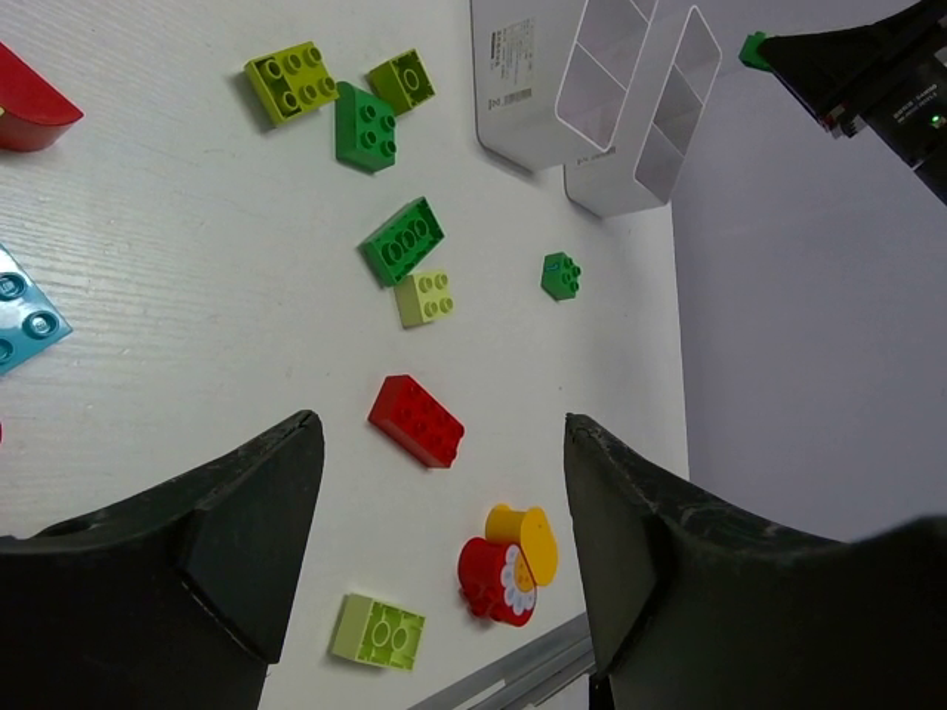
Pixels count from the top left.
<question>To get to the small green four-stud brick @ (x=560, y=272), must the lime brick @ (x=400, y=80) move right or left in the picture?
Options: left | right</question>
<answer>right</answer>
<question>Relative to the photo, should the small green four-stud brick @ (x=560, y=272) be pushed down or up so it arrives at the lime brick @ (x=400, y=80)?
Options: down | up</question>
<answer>up</answer>
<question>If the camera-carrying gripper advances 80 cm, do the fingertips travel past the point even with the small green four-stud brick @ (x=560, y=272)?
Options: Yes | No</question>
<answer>Yes</answer>
